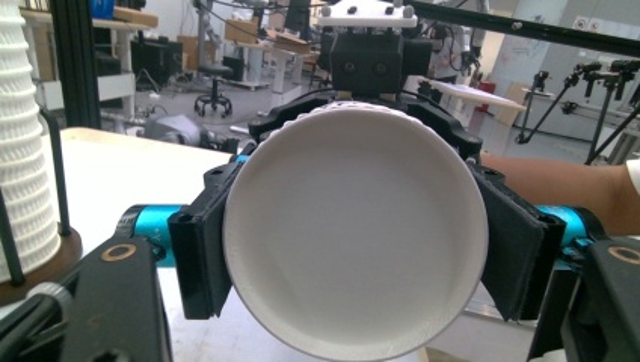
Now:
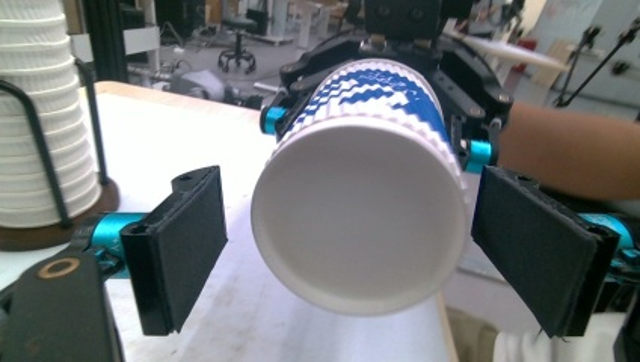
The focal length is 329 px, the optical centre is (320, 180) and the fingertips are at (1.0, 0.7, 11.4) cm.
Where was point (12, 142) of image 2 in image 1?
out of view
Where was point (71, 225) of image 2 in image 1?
[24, 281]
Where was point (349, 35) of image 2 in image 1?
[317, 94]
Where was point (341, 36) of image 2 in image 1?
[310, 95]
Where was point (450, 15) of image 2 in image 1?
[410, 73]
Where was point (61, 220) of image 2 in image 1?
[11, 278]
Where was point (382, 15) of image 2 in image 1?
[348, 71]
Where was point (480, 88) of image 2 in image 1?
[449, 131]
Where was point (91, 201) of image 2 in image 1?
[49, 254]
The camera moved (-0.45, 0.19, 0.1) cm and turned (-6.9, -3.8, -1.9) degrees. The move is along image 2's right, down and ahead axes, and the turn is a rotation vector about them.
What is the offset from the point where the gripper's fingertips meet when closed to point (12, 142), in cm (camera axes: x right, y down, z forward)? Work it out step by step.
In image 1: out of view, so can't triangulate
Depth by eye ≈ 21.8 cm
Right of the camera ≈ -20.6 cm
Down from the camera ≈ -2.6 cm
From the fingertips = (right, down, depth) - fingertips = (-20.6, -2.6, 21.8) - (1.0, 0.7, 11.4) = (-21.6, -3.3, 10.4) cm
Is that point where the fingertips would close? no
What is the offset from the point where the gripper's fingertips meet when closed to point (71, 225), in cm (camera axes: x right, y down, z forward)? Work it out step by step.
In image 1: (24, 281)
Lens distortion: small
Without the rotation = (24, 281) rotated by (6.9, 3.8, 1.9) degrees = (66, 226)
Parallax in x = 66 - 71 = -5 px, too small to triangulate
Depth by eye ≈ 26.2 cm
Right of the camera ≈ -20.0 cm
Down from the camera ≈ 3.6 cm
From the fingertips = (right, down, depth) - fingertips = (-20.0, 3.6, 26.2) - (1.0, 0.7, 11.4) = (-21.0, 2.9, 14.8) cm
Is that point where the fingertips would close? no
